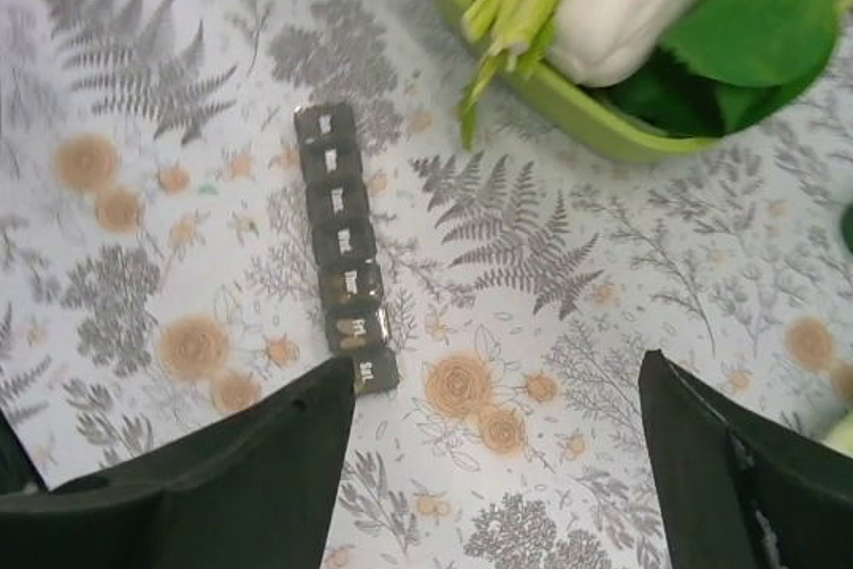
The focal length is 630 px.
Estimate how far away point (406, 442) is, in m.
0.403
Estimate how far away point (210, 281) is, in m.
0.406
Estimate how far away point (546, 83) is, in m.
0.389
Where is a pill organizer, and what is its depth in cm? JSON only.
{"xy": [352, 290], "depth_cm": 39.8}
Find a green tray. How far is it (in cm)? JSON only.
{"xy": [595, 126], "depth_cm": 40.6}
